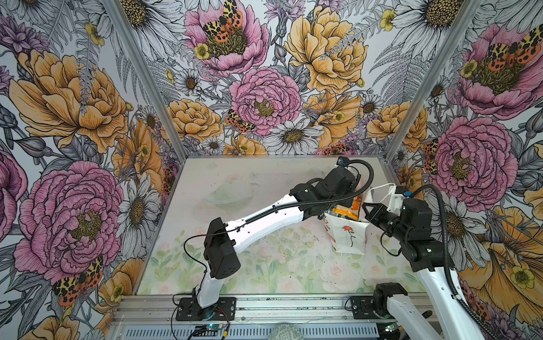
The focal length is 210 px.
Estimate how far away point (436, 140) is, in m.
0.914
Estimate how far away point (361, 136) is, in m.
1.178
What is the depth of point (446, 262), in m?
0.452
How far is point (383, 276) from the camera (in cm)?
83.9
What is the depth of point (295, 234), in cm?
93.7
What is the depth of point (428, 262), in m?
0.481
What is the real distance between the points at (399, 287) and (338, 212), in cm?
29.2
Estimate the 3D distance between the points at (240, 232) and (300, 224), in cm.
54.1
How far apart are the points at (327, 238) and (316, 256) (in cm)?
9.7
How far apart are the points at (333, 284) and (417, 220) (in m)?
0.434
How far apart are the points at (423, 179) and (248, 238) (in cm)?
91.7
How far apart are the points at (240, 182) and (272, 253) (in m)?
0.408
